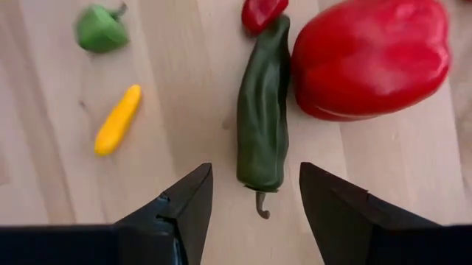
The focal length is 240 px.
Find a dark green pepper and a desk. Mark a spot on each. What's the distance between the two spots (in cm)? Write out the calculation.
Dark green pepper: at (262, 121), depth ≈ 16.5 cm
Desk: at (184, 96), depth ≈ 20.3 cm
Gap across the image ≈ 6.5 cm
Depth gap = 20.3 − 16.5 = 3.8 cm
Total distance = √(gap across the image² + depth gap²) = √(6.5² + 3.8²) = 7.5 cm
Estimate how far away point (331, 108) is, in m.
0.145
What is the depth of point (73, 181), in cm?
21.0
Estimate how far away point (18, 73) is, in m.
0.208
